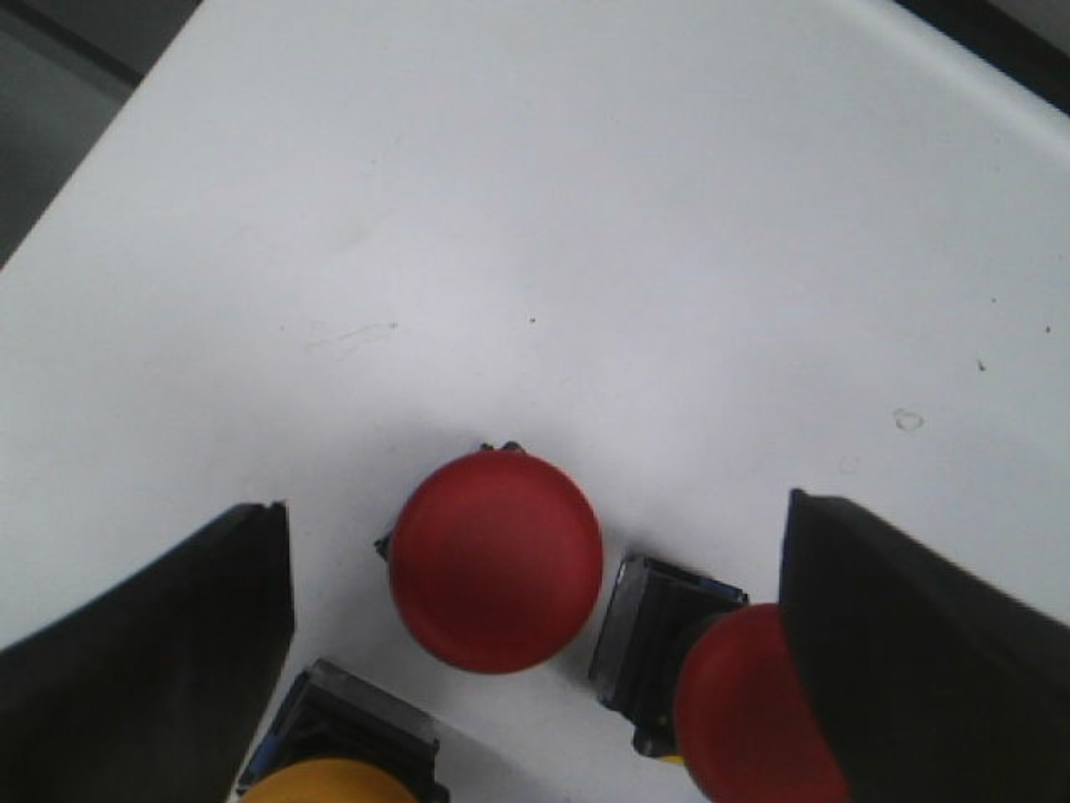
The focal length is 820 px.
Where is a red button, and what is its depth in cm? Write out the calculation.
Pixel: (495, 542)
Edges: (495, 452), (495, 671)
Apparent size = 671 - 452 = 219 px
Actual size ≈ 3.8 cm
Depth = focal length * actual size / apparent size = 820 * 3.8 / 219 = 14.2 cm
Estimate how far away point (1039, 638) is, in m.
0.07
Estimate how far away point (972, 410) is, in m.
0.25
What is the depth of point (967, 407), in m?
0.25
